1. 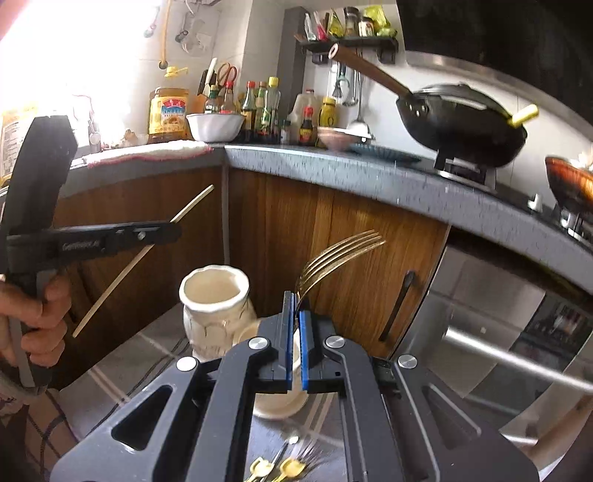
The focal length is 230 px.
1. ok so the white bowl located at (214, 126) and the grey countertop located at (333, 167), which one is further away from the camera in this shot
white bowl
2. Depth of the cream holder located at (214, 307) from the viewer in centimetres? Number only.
21.8
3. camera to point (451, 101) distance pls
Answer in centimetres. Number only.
28.6
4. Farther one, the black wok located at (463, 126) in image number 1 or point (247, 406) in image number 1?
black wok located at (463, 126) in image number 1
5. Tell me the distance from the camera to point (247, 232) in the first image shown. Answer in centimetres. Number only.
52.6
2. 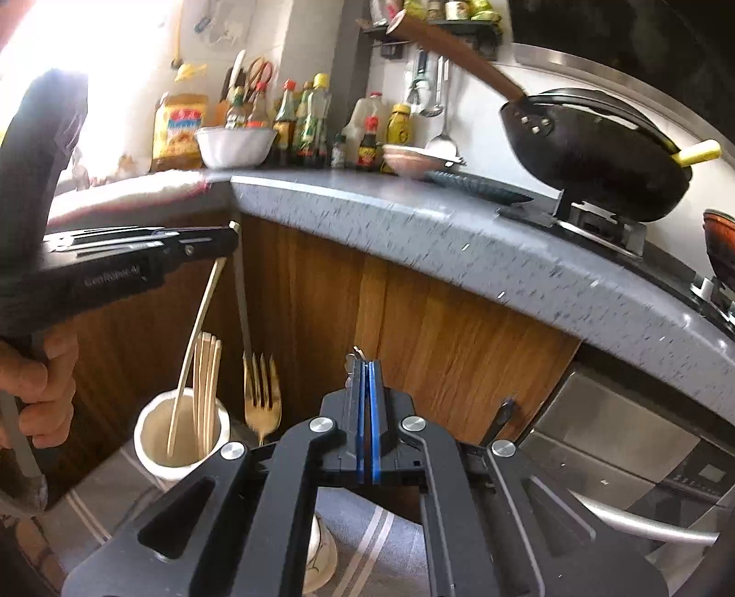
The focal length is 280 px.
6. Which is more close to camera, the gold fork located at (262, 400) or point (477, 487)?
point (477, 487)
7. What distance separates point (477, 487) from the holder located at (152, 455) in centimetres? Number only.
21.9
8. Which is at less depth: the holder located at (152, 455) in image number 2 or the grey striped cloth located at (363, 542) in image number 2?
holder
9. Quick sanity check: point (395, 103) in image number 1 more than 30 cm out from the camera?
Yes
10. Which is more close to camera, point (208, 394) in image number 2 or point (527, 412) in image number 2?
point (208, 394) in image number 2
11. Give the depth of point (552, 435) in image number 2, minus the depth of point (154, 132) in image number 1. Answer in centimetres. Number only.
-44.7
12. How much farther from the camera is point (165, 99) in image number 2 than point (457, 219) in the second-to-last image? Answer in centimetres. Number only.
23.2
